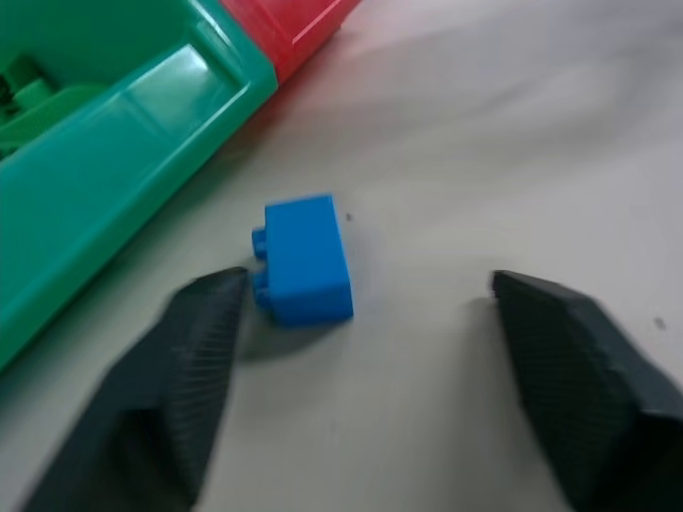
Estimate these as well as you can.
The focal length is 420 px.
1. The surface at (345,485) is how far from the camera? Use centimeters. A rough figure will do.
8 centimeters
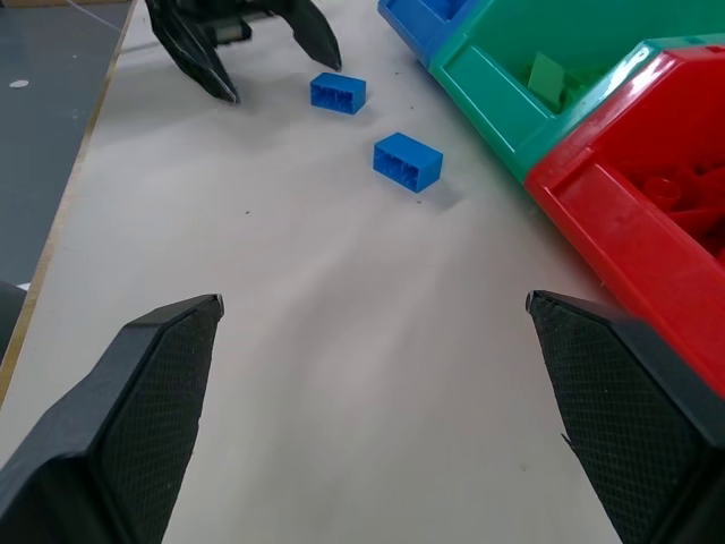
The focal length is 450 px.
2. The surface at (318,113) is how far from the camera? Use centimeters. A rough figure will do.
29 centimeters
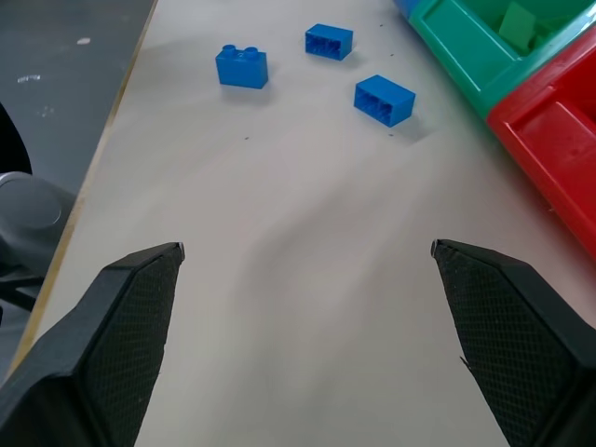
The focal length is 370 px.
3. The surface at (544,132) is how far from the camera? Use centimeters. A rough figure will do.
15 centimeters
